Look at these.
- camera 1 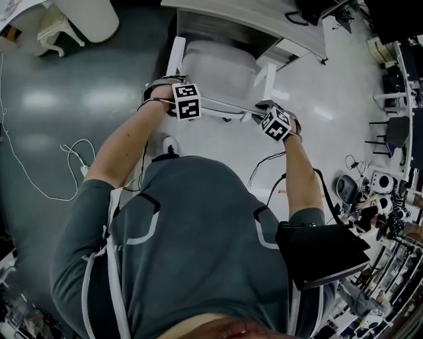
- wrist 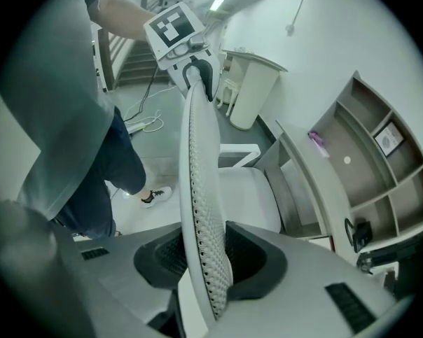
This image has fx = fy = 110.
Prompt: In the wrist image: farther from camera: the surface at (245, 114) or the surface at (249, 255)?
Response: The surface at (245, 114)

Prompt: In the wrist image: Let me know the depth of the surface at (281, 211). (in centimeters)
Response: 74.6 centimetres

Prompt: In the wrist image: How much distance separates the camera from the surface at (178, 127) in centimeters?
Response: 100.1 centimetres

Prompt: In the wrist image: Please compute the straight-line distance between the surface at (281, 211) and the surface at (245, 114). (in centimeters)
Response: 102.9 centimetres

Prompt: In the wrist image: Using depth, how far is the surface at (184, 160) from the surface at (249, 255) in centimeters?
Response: 9.1 centimetres

